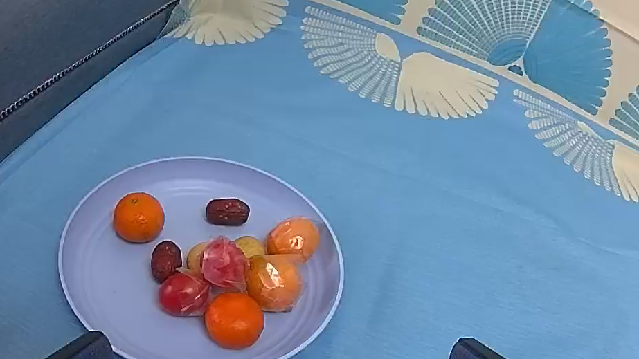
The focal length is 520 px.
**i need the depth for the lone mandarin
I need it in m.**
0.372 m

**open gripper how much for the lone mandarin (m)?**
0.040 m

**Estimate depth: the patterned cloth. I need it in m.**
0.541 m

